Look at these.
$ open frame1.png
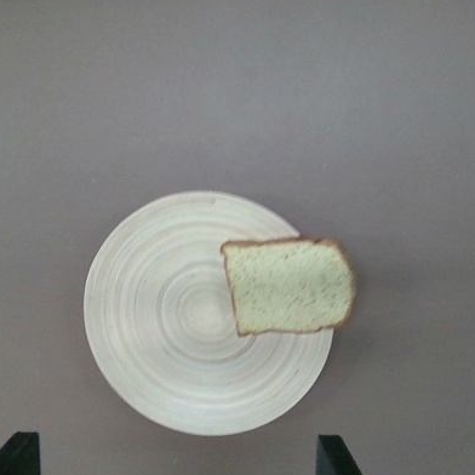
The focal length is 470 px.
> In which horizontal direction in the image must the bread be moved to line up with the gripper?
Left.
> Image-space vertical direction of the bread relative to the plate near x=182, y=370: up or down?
Up.
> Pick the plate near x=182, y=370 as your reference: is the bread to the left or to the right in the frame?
Right.
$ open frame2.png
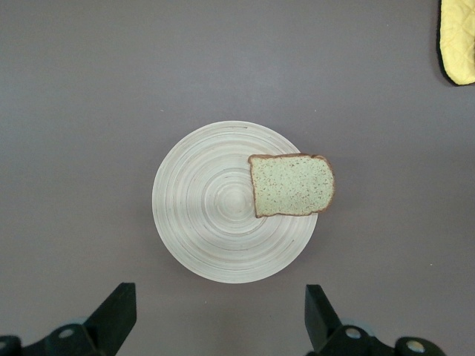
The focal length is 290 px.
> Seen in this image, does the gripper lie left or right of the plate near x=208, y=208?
Right.
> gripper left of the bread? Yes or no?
Yes.
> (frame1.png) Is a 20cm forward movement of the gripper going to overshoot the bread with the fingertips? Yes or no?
No.
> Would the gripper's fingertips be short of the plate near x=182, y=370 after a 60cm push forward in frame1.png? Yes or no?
No.
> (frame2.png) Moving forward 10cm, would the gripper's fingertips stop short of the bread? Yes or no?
Yes.
